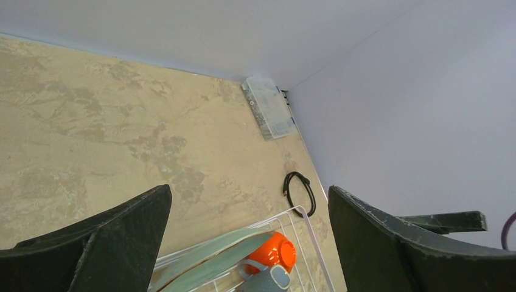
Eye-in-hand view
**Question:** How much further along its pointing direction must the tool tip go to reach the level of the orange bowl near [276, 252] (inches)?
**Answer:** 4.3 in along the approach axis.

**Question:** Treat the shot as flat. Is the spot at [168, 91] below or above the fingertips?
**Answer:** The spot at [168, 91] appears above the fingertips in the shot.

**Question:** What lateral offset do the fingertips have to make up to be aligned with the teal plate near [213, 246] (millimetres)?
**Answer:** 50 mm left.

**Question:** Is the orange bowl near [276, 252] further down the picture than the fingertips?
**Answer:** Yes.

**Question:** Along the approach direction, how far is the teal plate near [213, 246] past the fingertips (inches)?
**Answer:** It's 1.6 in.

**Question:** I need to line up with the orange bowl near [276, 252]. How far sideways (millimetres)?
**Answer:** Approximately 37 mm right.

